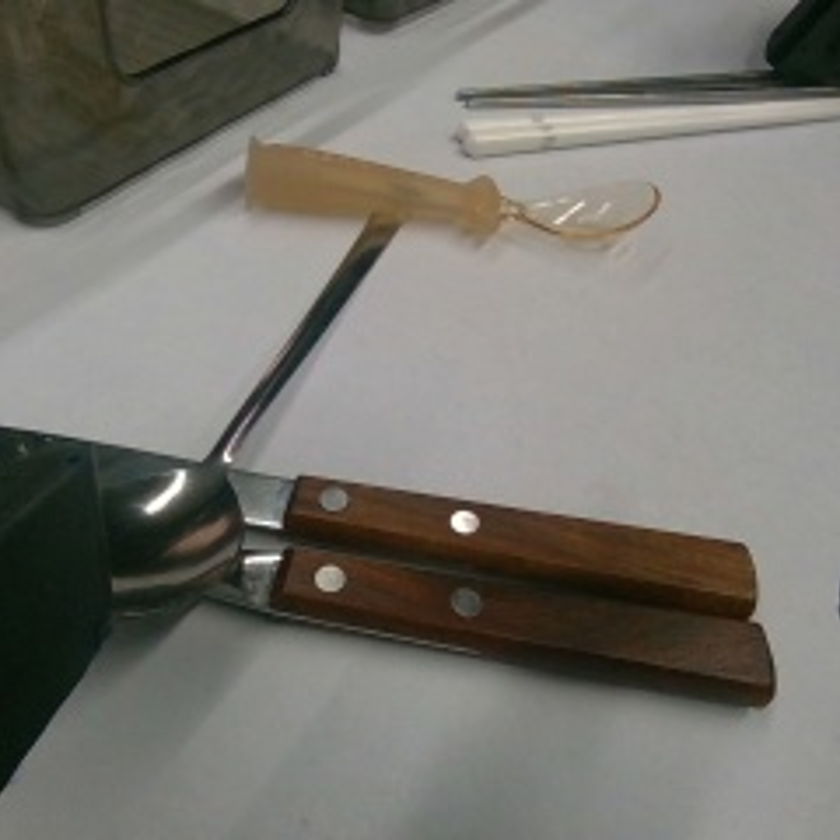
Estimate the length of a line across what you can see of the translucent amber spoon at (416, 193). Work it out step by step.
Real size ≈ 13.4 cm
Opposite edges: (245, 176), (645, 218)
Size in the image = √((645 − 245)² + (218 − 176)²) = 402 px
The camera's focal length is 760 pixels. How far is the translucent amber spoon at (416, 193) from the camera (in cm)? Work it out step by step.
Distance = focal length × real size ÷ size in the image = 760 × 13.4 ÷ 402 = 25.3 cm
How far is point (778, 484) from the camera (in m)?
0.191
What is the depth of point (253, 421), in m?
0.182
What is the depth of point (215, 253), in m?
0.221
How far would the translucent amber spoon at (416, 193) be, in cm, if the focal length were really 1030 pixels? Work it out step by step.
Distance = focal length × real size ÷ size in the image = 1030 × 13.4 ÷ 402 = 34.3 cm
